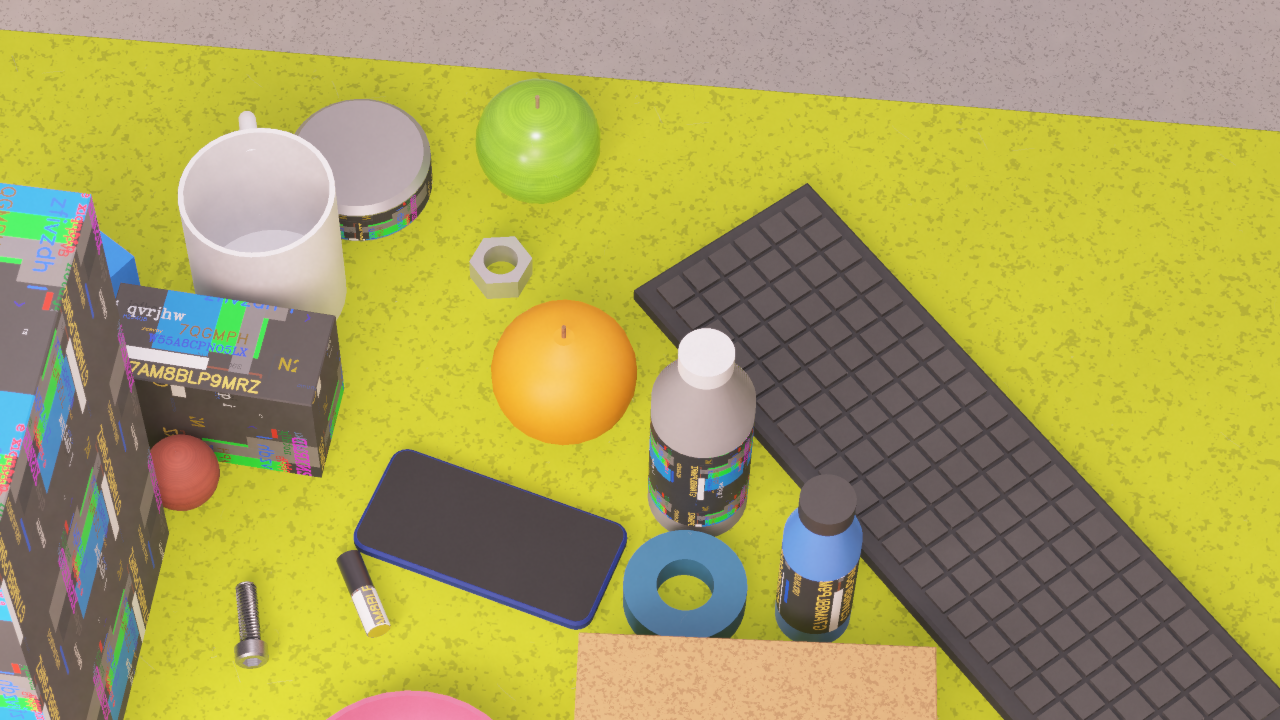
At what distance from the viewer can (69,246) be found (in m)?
1.481

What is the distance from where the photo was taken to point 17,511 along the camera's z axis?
143.4 centimetres

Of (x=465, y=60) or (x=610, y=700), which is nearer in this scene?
(x=610, y=700)

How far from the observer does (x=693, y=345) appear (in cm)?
167.3

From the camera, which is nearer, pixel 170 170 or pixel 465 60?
pixel 170 170

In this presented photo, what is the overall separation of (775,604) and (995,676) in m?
0.128

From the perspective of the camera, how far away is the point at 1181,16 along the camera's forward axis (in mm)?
3003

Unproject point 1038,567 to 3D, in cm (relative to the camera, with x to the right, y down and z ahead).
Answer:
(22.1, 11.5, 176.2)

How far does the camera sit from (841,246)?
6.144ft

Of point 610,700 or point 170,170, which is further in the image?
point 170,170

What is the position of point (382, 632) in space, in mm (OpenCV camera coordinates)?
(-142, 150, 1749)

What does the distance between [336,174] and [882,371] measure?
342mm

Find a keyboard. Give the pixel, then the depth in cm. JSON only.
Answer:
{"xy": [952, 483], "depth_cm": 179.2}

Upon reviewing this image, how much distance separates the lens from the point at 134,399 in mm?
1649

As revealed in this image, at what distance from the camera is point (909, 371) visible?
6.009ft

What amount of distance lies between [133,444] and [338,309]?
0.227 meters

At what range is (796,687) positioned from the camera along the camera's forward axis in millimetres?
1680

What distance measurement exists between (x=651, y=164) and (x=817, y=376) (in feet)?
0.612
